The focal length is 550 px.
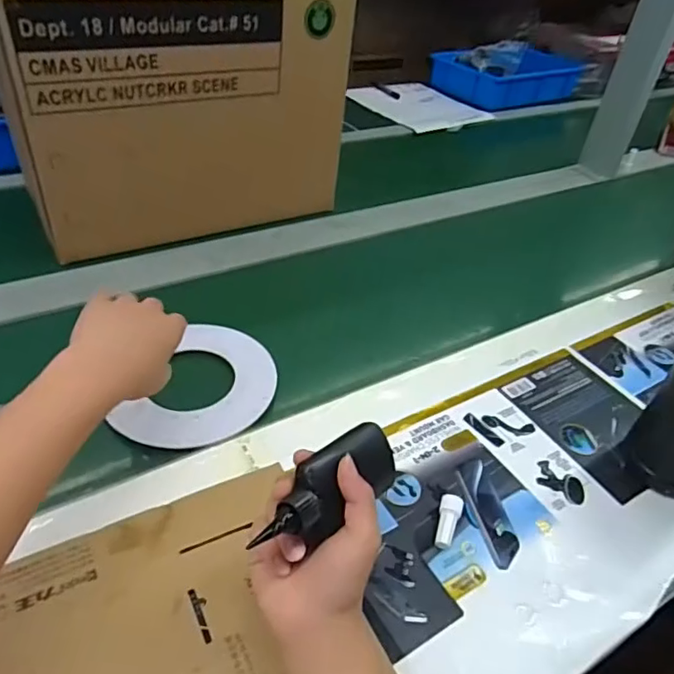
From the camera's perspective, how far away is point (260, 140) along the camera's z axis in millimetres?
852

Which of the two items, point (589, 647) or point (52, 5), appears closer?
point (589, 647)

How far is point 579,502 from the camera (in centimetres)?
55.5

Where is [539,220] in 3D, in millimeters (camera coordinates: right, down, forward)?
(494, -284, 1335)

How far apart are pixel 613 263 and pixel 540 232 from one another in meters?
0.185

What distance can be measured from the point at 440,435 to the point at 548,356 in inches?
8.82

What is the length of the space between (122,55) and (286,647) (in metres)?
0.671

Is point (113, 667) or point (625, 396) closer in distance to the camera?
point (113, 667)

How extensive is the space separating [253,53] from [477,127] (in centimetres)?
84.6

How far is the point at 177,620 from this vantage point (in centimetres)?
43.0

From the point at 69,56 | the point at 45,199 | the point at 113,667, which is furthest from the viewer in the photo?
the point at 45,199

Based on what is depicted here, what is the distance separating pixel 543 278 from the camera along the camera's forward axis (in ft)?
4.488

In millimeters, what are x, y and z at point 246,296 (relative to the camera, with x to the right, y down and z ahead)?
(-149, -66, 899)

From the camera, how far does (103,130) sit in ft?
2.344

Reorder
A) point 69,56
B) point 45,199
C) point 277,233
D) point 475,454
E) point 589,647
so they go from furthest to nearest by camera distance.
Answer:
point 277,233 → point 45,199 → point 69,56 → point 475,454 → point 589,647

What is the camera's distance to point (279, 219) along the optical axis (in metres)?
0.942

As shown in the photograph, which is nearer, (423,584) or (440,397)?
(423,584)

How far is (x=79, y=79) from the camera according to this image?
0.662 m

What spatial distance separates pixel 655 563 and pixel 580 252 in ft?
3.153

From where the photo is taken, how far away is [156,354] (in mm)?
467

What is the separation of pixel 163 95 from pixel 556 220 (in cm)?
96.9

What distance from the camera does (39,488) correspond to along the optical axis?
366 millimetres

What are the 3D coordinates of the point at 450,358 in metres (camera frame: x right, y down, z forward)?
(0.151, 0.029, 0.732)
